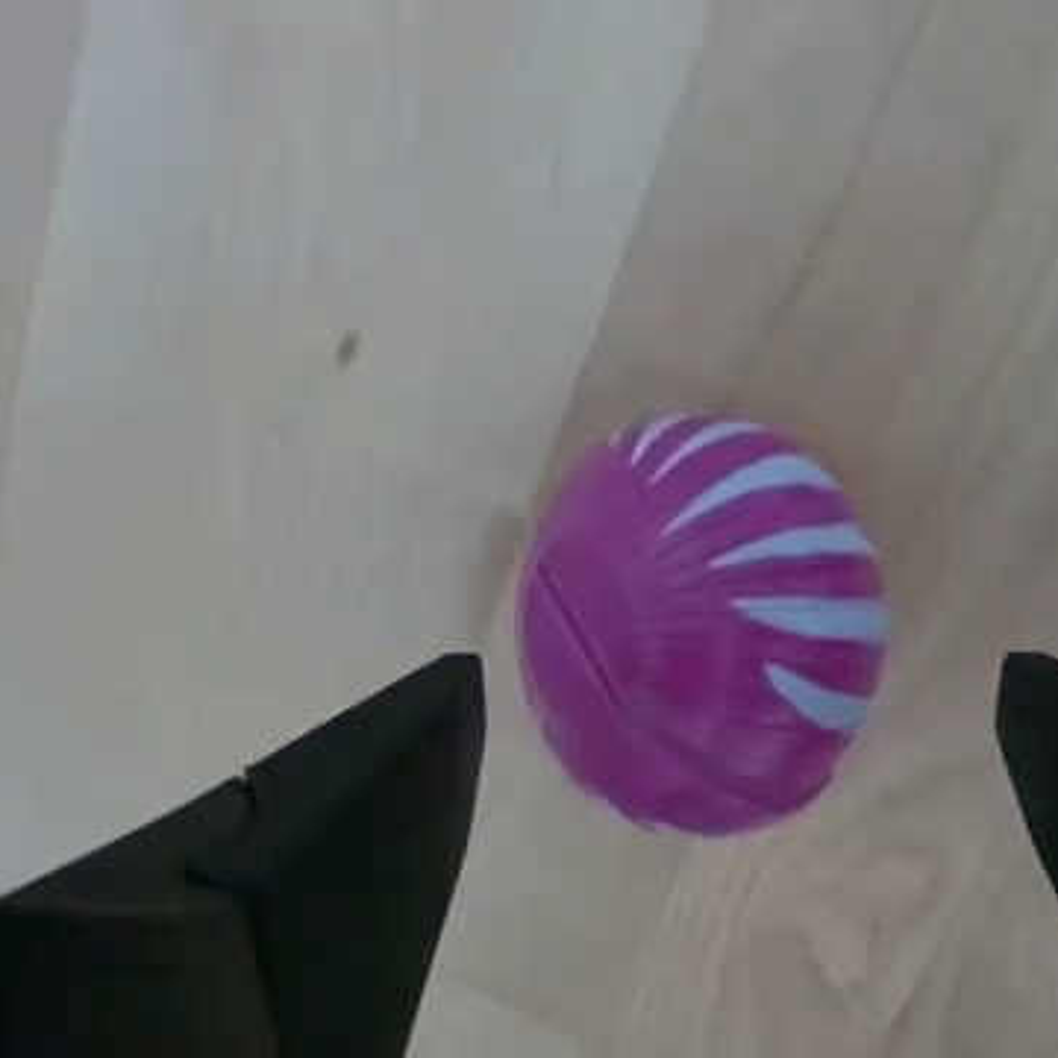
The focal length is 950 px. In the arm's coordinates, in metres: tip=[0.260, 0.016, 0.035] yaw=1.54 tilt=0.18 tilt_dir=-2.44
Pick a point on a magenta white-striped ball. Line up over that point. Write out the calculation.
Magenta white-striped ball: pixel (706, 624)
Going straight down, the gripper lands at: (751, 698)
Offset right in the picture ≈ -0.005 m
Offset up in the picture ≈ 0.009 m
Picture right, in the arm's axes = (cos(yaw), sin(yaw)) = (cos(1.54), sin(1.54)) = (0.031, 1.000)
Picture up, in the arm's axes = (-sin(yaw), cos(yaw)) = (-1.000, 0.031)
Move = offset right · picture right + offset up · picture up = -0.005 · (0.031, 1.000) + 0.009 · (-1.000, 0.031) = (-0.009, -0.005) m
Target = tip + move = (0.260, 0.016) + (-0.009, -0.005) = (0.251, 0.011) m
Distance to move = √((-0.009)² + (-0.005)²) = 0.010 m
Already lined up (within 0.02 m)? 0.010 < 0.02, so yes
